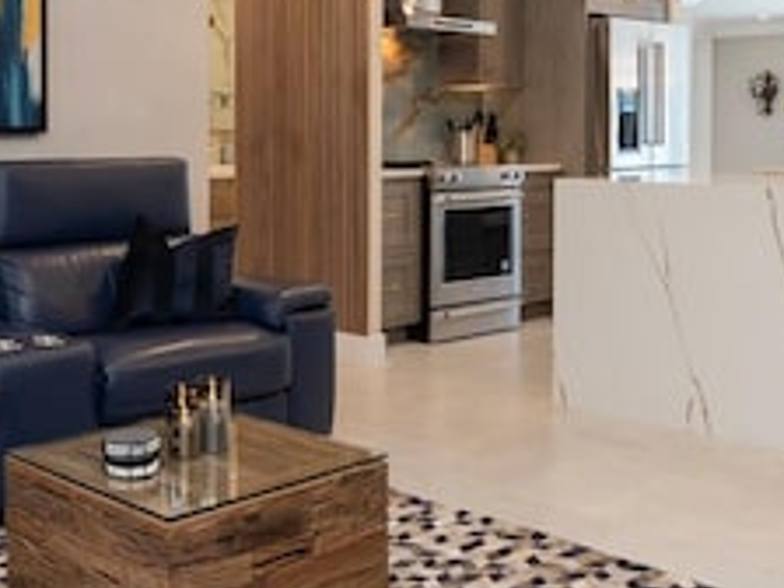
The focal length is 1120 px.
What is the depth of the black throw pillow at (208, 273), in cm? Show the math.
Endpoints: (204, 231), (203, 319)
Real size ≈ 32.8 cm
Size in the image = √((204 - 203)² + (319 - 231)²) = 88 px
Depth = focal length · real size / size in the image = 1120 · 32.8 / 88 = 417.5 cm
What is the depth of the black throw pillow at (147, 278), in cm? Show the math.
Endpoints: (146, 219), (130, 325)
Real size ≈ 39.8 cm
Size in the image = √((146 - 130)² + (325 - 219)²) = 107 px
Depth = focal length · real size / size in the image = 1120 · 39.8 / 107 = 416.6 cm
